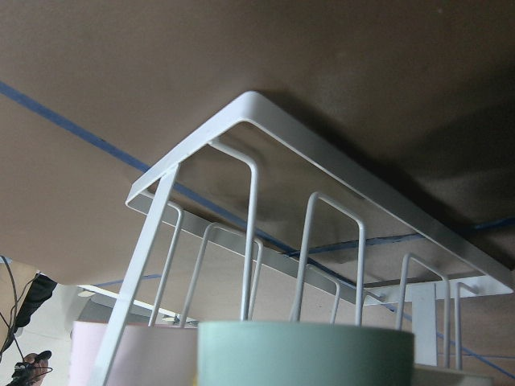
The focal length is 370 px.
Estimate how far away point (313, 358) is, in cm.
9.7
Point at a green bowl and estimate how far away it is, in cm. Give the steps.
Location: (240, 353)
Endpoints: (199, 353), (413, 353)
Apparent span = 413 - 199 = 214 px
True span ~ 6.6 cm
Depth = focal length * true span / apparent span = 370 * 6.6 / 214 = 11.4 cm
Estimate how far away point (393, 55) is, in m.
0.121
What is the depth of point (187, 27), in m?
0.126
